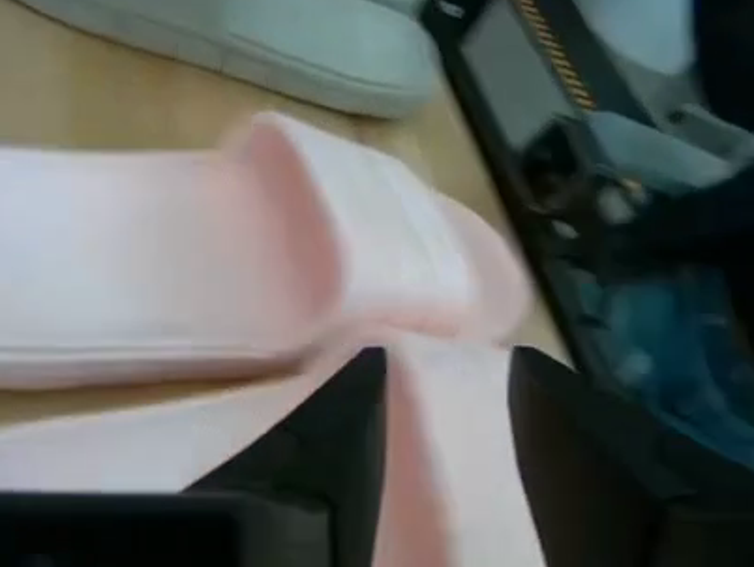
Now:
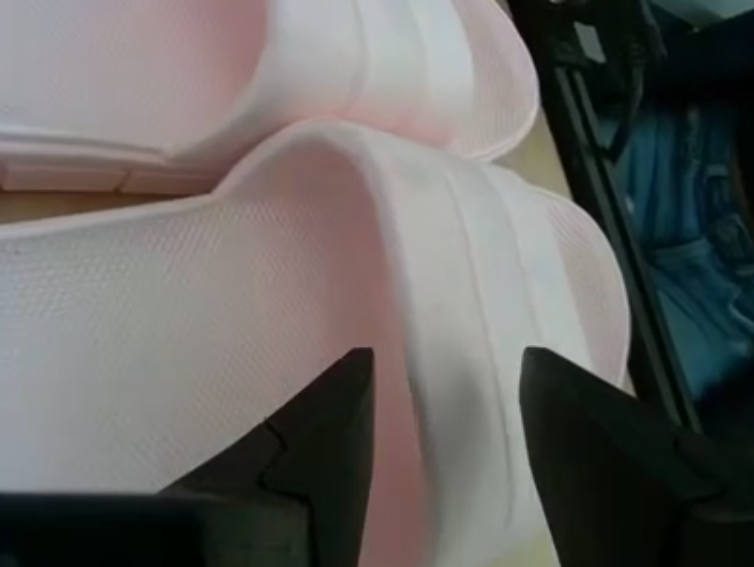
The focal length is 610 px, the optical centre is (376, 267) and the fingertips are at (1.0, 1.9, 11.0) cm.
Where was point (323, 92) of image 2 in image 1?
[372, 310]
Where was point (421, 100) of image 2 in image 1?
[435, 306]
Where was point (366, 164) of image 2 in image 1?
[401, 353]
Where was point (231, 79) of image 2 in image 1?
[312, 302]
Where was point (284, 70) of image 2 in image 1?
[349, 299]
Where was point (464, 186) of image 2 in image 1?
[466, 365]
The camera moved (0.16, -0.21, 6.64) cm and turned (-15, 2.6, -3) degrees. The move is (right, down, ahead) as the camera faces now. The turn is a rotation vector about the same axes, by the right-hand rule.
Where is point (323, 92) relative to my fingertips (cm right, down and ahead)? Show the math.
Same point in image 1: (372, 310)
Lens distortion: small
With the camera's turn undone = (372, 310) rotated by (15, -2.6, 3) degrees = (346, 148)
Disparity in y = 148 - 92 = 56 px
Pixels from centre = 148 - 267 = -119 px
Depth = (focal length · move down - pixels from centre · move ahead) / disparity = (610 · (-0.21) - (-119) · 6.64) / 56 = (-128.1 - (-790.16)) / 56 = 662.06 / 56 = 11.8 cm
Right of the camera = (x - centre x) · depth / focal length = (323 - 376) · 11.8 / 610 = -1.0 cm
Down from the camera = (y - centre y) · depth / focal length = (92 - 267) · 11.8 / 610 = -3.4 cm
From the fingertips = (right, down, depth) - fingertips = (-1.0, -3.4, 11.8) - (1.0, 1.9, 11.0) = (-2.0, -5.3, 0.8) cm
Between the fingers? no
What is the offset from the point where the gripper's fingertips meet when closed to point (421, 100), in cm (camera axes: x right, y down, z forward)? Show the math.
Same point in image 1: (435, 306)
Lens distortion: small
With the camera's turn undone = (435, 306) rotated by (15, -2.6, 3) degrees = (410, 147)
Disparity in y = 147 - 100 = 47 px
Pixels from centre = 147 - 267 = -120 px
Depth = (focal length · move down - pixels from centre · move ahead) / disparity = (610 · (-0.21) - (-120) · 6.64) / 47 = (-128.1 - (-796.8)) / 47 = 668.7 / 47 = 14.2 cm
Right of the camera = (x - centre x) · depth / focal length = (421 - 376) · 14.2 / 610 = 1.0 cm
Down from the camera = (y - centre y) · depth / focal length = (100 - 267) · 14.2 / 610 = -3.9 cm
From the fingertips = (right, down, depth) - fingertips = (1.0, -3.9, 14.2) - (1.0, 1.9, 11.0) = (0.0, -5.8, 3.2) cm
Between the fingers? no
